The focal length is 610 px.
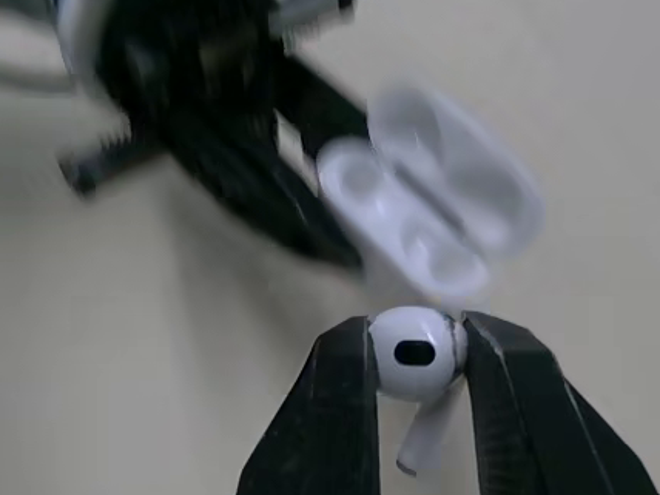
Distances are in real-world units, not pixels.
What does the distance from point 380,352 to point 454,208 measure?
52mm

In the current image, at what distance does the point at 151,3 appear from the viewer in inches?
6.81

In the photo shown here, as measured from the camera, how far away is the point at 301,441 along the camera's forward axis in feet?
0.218

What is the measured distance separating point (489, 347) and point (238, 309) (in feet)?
0.603

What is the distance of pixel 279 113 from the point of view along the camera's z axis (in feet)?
0.641

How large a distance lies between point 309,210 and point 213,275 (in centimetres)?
12.4

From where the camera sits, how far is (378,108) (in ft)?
0.476

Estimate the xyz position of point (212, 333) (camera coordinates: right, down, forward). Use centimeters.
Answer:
(-4.8, 3.6, 24.8)

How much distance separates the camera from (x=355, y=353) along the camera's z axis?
82 millimetres

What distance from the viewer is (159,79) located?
17.3cm

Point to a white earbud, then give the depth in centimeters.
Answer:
[412,358], 9.3 centimeters

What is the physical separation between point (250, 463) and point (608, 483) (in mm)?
38

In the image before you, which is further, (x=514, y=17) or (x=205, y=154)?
(x=514, y=17)

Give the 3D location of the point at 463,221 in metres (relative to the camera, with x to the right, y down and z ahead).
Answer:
(0.030, -0.006, 0.133)

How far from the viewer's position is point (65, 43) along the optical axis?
0.195 metres

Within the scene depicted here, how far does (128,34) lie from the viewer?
17.6cm

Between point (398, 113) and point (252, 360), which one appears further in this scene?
point (252, 360)
